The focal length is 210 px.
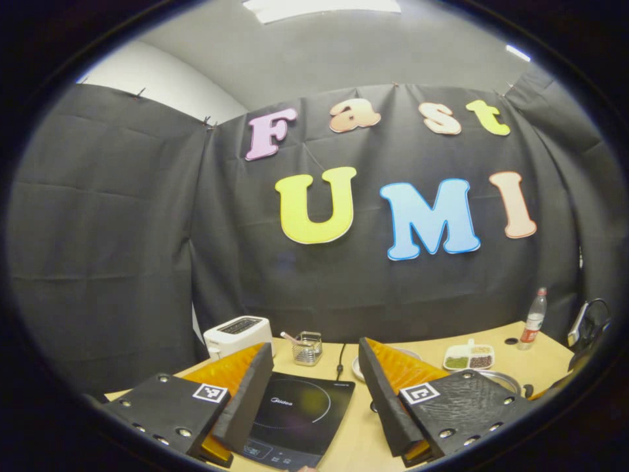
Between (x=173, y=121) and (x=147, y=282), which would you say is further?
(x=173, y=121)

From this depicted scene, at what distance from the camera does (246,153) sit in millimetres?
1027

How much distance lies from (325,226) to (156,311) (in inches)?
34.94

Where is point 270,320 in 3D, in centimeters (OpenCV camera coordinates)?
(-19.3, 42.3, 83.9)

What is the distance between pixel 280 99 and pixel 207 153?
1873mm

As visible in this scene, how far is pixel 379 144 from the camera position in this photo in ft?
2.640

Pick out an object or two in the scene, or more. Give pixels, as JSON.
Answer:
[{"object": "cooktop", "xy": [297, 410]}]

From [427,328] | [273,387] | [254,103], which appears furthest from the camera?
[254,103]

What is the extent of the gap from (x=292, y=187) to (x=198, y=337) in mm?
1007

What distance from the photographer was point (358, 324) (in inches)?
29.17

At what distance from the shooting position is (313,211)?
0.845 metres

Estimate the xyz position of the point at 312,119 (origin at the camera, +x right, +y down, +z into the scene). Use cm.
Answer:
(-1.4, -69.4, 94.5)

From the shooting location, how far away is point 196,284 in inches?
37.30

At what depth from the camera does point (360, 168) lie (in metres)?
0.813

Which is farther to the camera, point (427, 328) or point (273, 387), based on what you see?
point (427, 328)

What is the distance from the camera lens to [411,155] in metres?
0.755

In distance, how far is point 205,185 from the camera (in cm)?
103.3

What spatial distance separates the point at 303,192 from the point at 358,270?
0.424 m
